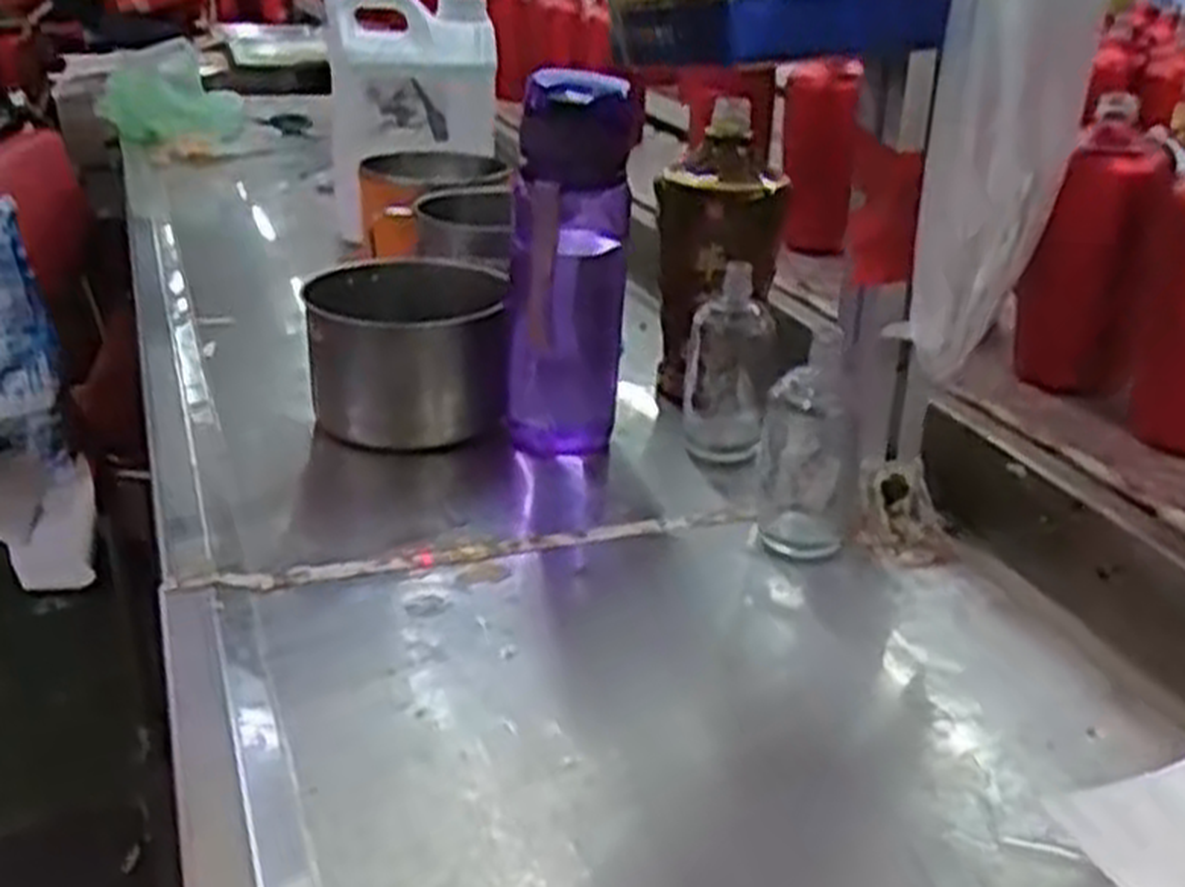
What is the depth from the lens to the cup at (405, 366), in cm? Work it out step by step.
Edges: (307, 354), (507, 354)
Real span across the line of sight: about 12.8 cm
Span in pixels = 507 - 307 = 200 px
Focal length: about 1190 px
Depth = focal length * real span / span in pixels = 1190 * 12.8 / 200 = 76.2 cm
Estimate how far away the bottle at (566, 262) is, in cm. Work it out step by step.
Edges: (581, 68), (551, 455)
Real span across the line of sight: about 23.6 cm
Span in pixels = sqrt((581 - 551)^2 + (455 - 68)^2) = 388 px
Depth = focal length * real span / span in pixels = 1190 * 23.6 / 388 = 72.4 cm
